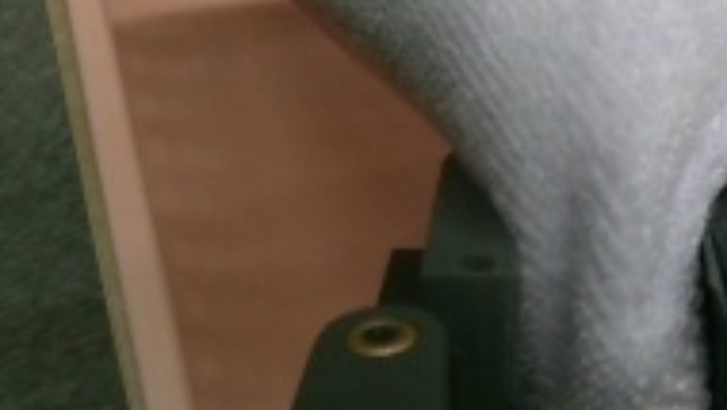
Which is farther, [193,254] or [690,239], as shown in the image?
[193,254]

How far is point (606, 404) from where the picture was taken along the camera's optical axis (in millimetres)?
81

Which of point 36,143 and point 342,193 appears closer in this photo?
point 342,193

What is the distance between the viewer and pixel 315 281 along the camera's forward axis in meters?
0.215

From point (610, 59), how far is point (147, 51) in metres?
0.190

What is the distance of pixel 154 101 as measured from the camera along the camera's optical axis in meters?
0.238

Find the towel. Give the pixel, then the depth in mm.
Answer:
(617, 55), 80 mm

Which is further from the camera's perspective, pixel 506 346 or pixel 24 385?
pixel 24 385

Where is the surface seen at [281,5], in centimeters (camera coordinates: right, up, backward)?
(-2.4, 6.1, -26.0)

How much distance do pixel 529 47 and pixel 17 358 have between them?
880 mm

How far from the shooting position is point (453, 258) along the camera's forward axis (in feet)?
0.263

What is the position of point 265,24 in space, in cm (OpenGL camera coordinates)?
(-2.8, 5.4, -25.6)

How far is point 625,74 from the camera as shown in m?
0.080

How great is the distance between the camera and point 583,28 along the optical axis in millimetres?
81

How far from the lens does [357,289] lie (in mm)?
215

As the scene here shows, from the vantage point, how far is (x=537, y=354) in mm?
86

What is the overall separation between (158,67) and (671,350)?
0.194 metres
